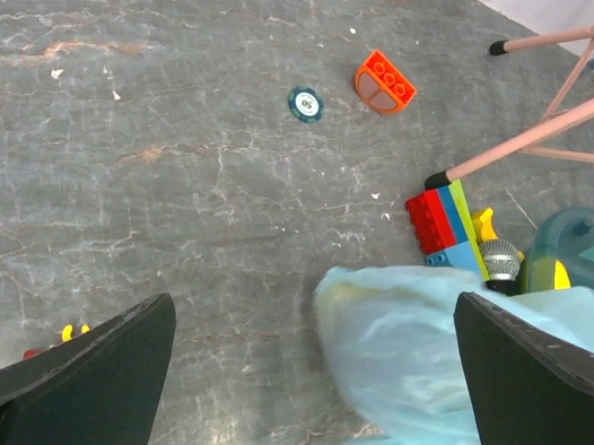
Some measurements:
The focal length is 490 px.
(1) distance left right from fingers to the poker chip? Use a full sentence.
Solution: The horizontal offset in the image from the tool tip to the poker chip is 1.3cm left.
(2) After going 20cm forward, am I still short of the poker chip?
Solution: yes
